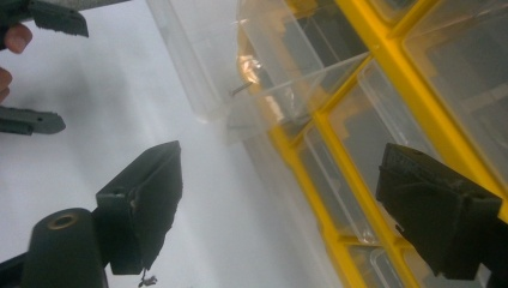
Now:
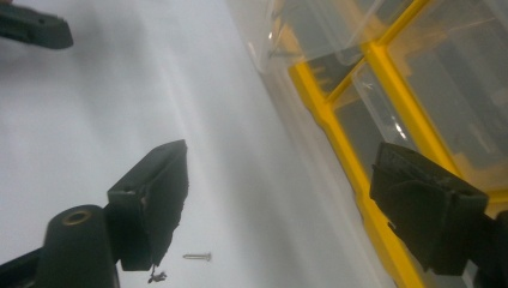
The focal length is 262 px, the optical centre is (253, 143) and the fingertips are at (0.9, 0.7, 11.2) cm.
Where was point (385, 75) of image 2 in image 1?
[327, 137]
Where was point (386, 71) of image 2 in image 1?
[328, 135]
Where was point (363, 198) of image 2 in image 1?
[324, 231]
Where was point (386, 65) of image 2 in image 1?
[328, 131]
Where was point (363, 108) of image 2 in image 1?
[315, 162]
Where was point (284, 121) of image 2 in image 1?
[255, 163]
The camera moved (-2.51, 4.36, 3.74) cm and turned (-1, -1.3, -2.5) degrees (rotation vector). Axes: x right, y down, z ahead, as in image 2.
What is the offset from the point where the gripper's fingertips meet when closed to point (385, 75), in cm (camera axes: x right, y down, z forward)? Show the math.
Match in image 1: (327, 137)
Lens distortion: small
Corrected for the turn = (327, 137) rotated by (1, 1.3, 2.5) degrees = (334, 136)
Parallax in y = 136 - 75 = 61 px
Pixels from centre = 136 - 143 = -7 px
Depth = (focal length * move down - pixels from centre * move ahead) / parallax = (262 * 4.36 - (-7) * 3.74) / 61 = (1142.32 - (-26.18)) / 61 = 1168.5 / 61 = 19.2 cm
Right of the camera = (x - centre x) * depth / focal length = (385 - 253) * 19.2 / 262 = 9.7 cm
Down from the camera = (y - centre y) * depth / focal length = (75 - 143) * 19.2 / 262 = -5.0 cm
Offset = (right, down, depth) - fingertips = (9.7, -5.0, 19.2) - (0.9, 0.7, 11.2) = (8.8, -5.7, 8.0) cm
Between the fingers? no
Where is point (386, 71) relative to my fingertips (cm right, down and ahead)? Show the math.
Match in image 1: (328, 135)
Lens distortion: small
Corrected for the turn = (328, 135) rotated by (1, 1.3, 2.5) degrees = (335, 134)
Parallax in y = 134 - 71 = 63 px
Pixels from centre = 134 - 143 = -9 px
Depth = (focal length * move down - pixels from centre * move ahead) / parallax = (262 * 4.36 - (-9) * 3.74) / 63 = (1142.32 - (-33.66)) / 63 = 1175.98 / 63 = 18.7 cm
Right of the camera = (x - centre x) * depth / focal length = (386 - 253) * 18.7 / 262 = 9.5 cm
Down from the camera = (y - centre y) * depth / focal length = (71 - 143) * 18.7 / 262 = -5.1 cm
Offset = (right, down, depth) - fingertips = (9.5, -5.1, 18.7) - (0.9, 0.7, 11.2) = (8.6, -5.8, 7.5) cm
Between the fingers? no
